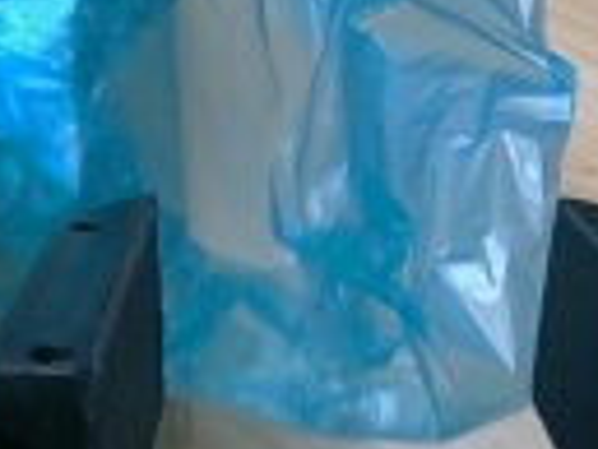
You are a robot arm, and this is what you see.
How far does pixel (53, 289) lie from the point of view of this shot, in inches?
3.2 in.

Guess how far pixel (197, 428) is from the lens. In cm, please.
29.6 cm.

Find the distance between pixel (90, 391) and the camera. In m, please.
0.071 m.

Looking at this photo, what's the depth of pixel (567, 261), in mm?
99 mm.

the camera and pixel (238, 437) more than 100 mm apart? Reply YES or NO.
YES.

